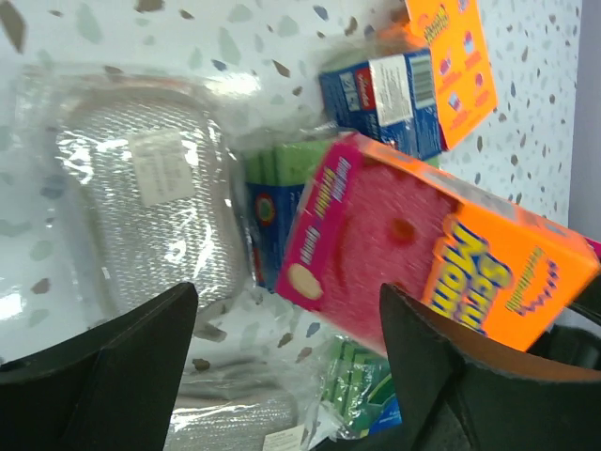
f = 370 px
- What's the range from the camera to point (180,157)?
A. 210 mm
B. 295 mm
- A
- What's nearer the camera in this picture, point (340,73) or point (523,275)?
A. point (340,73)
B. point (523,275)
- B
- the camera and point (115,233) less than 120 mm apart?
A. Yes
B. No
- B
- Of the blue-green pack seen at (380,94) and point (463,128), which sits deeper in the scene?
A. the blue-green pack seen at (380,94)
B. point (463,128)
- B
